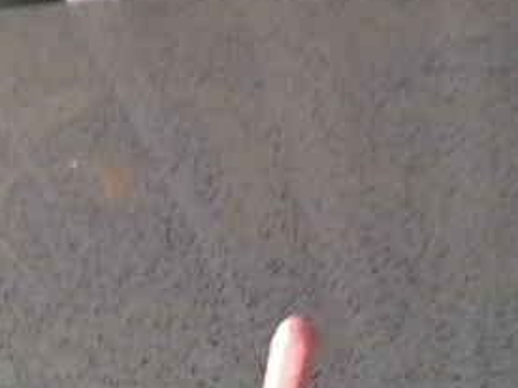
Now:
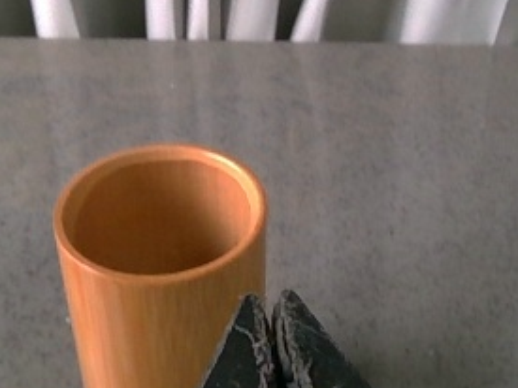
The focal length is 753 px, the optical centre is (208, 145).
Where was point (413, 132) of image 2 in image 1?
out of view
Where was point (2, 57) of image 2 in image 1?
[399, 7]
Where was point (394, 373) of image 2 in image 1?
out of view
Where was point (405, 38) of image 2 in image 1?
out of view
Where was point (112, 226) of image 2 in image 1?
out of view
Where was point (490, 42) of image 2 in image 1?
out of view
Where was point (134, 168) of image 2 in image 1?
out of view
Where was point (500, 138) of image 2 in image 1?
out of view
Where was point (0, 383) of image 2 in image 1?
out of view
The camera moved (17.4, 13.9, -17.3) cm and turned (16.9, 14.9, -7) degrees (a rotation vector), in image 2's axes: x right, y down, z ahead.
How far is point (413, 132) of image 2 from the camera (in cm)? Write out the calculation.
Same point in image 1: out of view, so can't triangulate
Depth by eye ≈ 54.8 cm
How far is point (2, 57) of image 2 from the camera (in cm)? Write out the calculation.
Same point in image 1: (399, 7)
Lens distortion: small
With the camera's turn undone = (399, 7) rotated by (-16.9, -14.9, 7) degrees = (199, 244)
Parallax in x = 199 - 2 = 197 px
Pixels from centre = 199 - 208 = -9 px
Depth = (focal length · move right - pixels from centre · move ahead) / parallax = (753 · 17.4 - (-9) · (-17.3)) / 197 = (13102.2 - 155.7) / 197 = 12946.5 / 197 = 65.7 cm
